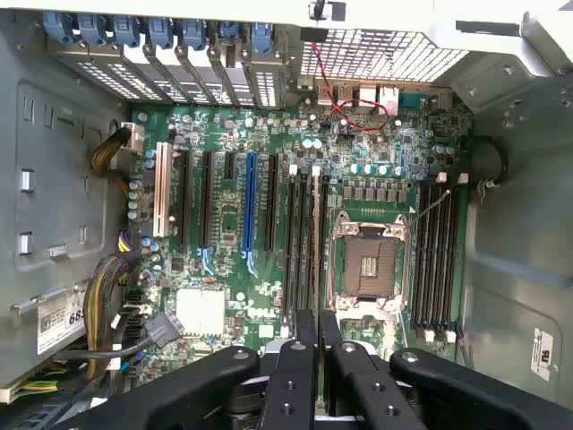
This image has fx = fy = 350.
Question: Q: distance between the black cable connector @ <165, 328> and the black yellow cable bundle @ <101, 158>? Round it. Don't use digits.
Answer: five inches

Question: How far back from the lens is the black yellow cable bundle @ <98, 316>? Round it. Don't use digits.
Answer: ten inches

